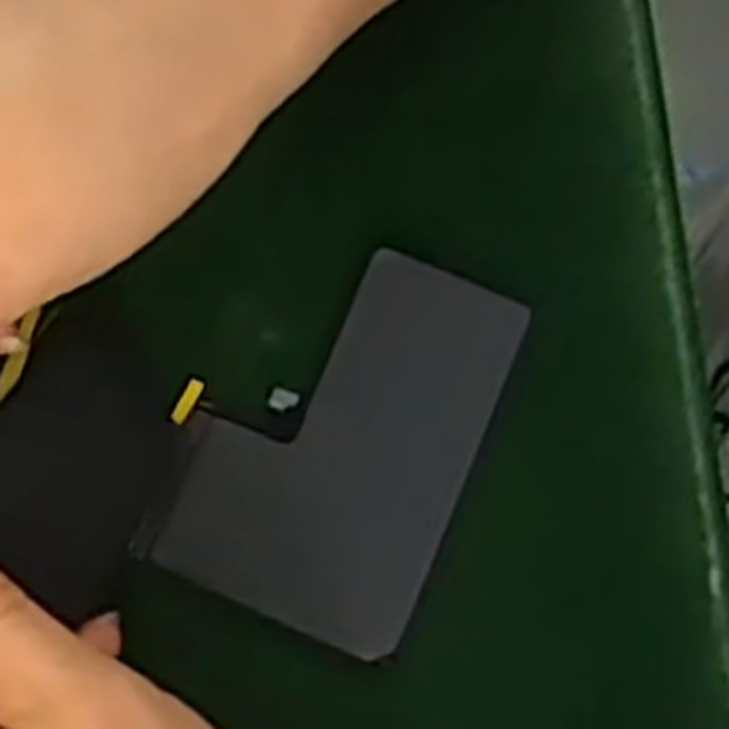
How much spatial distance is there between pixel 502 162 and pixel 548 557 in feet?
0.31

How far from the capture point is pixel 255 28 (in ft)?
0.77

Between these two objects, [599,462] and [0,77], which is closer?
[0,77]

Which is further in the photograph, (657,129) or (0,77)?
(657,129)

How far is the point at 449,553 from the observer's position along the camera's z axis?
31.5 cm

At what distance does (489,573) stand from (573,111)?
11.3 centimetres

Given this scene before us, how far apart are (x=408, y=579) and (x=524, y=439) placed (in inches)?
1.66

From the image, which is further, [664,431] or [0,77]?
[664,431]

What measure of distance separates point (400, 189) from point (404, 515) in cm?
7.7

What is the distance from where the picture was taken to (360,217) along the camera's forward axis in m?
0.32

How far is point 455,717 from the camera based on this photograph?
0.31m

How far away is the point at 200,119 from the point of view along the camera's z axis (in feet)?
0.75

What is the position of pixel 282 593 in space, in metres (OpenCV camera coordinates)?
(-0.019, 0.052, 0.310)

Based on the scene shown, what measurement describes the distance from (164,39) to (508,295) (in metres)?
0.12

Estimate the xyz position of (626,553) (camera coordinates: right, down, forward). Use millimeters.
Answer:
(60, 43, 318)

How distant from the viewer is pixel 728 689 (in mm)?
315

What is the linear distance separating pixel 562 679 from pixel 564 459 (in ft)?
0.16

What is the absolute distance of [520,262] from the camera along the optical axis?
322 mm

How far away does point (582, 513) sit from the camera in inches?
12.56

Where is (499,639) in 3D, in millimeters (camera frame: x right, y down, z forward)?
(30, 62, 315)

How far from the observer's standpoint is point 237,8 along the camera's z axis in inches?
9.16
